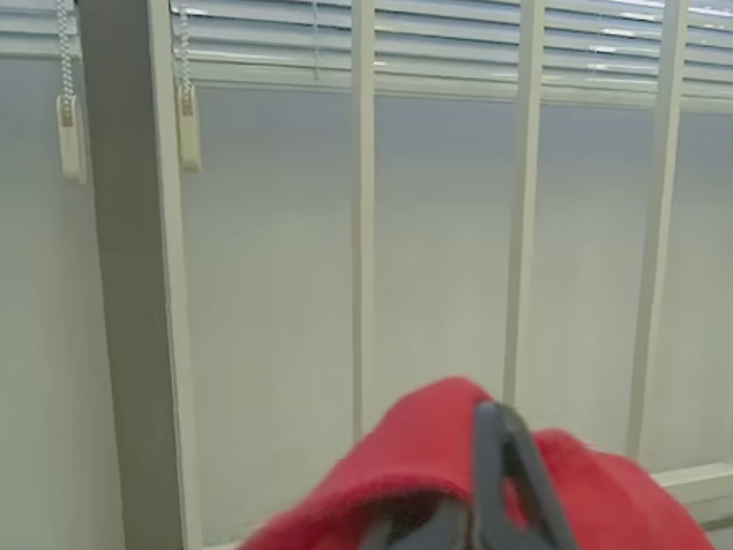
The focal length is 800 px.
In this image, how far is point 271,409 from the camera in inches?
42.78

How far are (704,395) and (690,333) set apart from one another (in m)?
0.103

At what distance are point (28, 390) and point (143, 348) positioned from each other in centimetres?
16.5

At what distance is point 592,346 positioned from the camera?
3.434 feet

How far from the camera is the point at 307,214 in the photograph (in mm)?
1060

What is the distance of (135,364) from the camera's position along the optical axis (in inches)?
38.30

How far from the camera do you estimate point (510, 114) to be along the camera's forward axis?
105.6 centimetres

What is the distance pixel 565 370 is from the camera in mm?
1036

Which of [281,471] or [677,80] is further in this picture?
[281,471]

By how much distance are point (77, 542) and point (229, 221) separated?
47.3 centimetres

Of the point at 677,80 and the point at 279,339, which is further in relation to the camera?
the point at 279,339

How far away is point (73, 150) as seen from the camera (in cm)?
84.6

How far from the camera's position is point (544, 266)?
102.8 centimetres

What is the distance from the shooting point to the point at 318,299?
3.556ft

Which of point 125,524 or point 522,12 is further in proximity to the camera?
point 125,524

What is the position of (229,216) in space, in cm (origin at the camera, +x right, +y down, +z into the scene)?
(-16.7, -7.0, 101.8)

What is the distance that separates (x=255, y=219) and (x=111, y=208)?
0.179m

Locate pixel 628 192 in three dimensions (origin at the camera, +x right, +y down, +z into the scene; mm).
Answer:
(341, -107, 1016)

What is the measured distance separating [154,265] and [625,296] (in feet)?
2.004

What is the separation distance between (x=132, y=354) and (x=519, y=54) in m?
0.565

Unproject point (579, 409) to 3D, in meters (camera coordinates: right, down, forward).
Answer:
(0.292, 0.183, 1.048)
